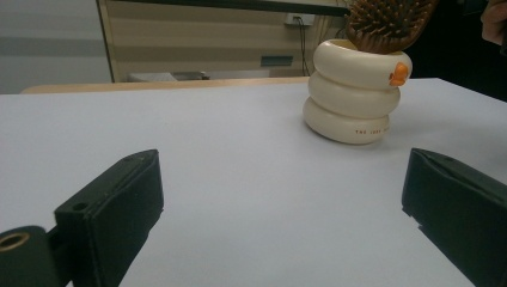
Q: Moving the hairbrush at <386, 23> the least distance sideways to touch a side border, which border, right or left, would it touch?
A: Right.
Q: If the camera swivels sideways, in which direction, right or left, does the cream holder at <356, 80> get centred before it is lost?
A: Right.
